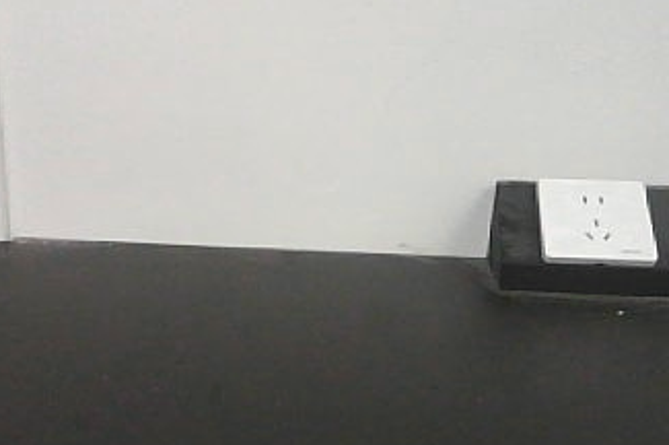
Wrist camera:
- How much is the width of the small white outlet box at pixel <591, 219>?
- approximately 85 mm
